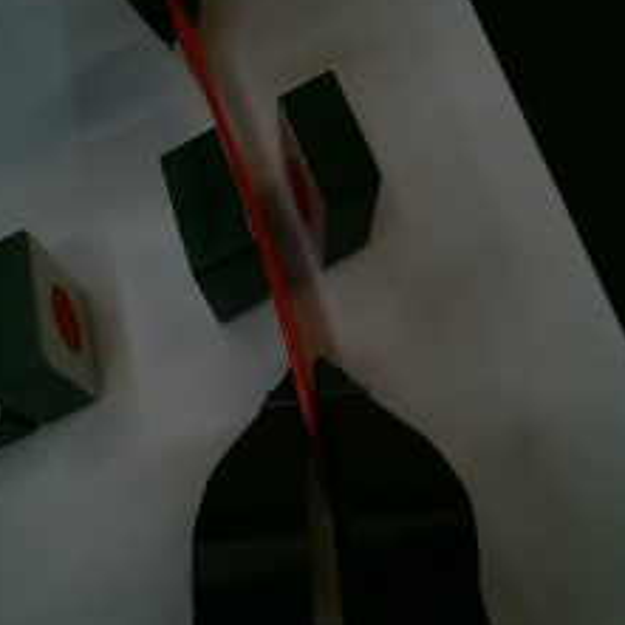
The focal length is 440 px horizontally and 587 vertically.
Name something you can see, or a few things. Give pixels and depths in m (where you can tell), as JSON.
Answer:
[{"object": "red knife", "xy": [247, 188]}, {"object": "white cutting board", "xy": [77, 598], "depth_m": 0.136}]

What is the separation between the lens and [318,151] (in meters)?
0.129

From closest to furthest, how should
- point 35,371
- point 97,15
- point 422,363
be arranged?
point 35,371 → point 422,363 → point 97,15

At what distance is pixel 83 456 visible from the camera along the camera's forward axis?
0.480 ft

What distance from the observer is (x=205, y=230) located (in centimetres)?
12.4

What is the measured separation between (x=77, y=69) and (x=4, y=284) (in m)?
0.097

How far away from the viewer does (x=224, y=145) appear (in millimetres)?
134

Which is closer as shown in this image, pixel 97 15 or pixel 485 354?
pixel 485 354

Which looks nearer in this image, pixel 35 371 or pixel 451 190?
pixel 35 371

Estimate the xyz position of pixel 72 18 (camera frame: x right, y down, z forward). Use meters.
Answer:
(-0.109, -0.100, 0.194)

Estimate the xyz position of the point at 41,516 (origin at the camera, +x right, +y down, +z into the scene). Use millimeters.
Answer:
(-92, 52, 142)

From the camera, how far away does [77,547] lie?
0.139 metres

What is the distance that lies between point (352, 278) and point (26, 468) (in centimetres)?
12.5

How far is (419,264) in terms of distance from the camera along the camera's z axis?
0.160 metres

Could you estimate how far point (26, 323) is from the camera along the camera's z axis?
0.120 m

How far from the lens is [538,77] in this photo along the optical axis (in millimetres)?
180

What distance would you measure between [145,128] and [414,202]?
4.35 inches

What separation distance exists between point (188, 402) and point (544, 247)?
0.135m
